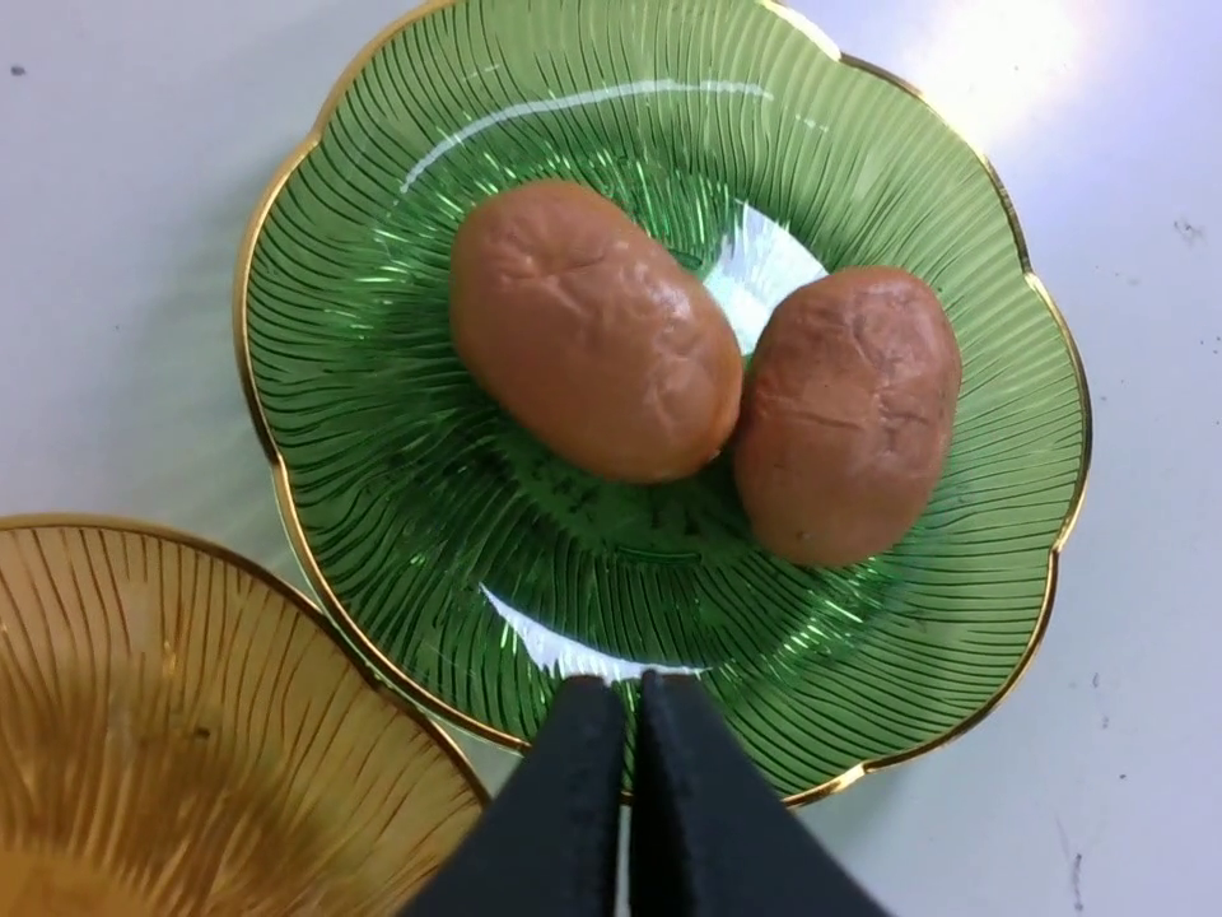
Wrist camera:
Measure the width of the potato at (592, 333) from the image. Report lengths in centimeters. Answer in a sentence.
=> The true width of the potato at (592, 333) is 5.4 centimeters.
Give me a length estimate for the potato at (592, 333). Report lengths in centimeters. Answer in a sentence.
=> Taking its longest dimension, the potato at (592, 333) measures about 8.3 centimeters.
How far does the potato at (592, 333) lie from the point of view of this shot? Report lengths in centimeters. Answer in a sentence.
=> The potato at (592, 333) is at a depth of 26.5 centimeters.
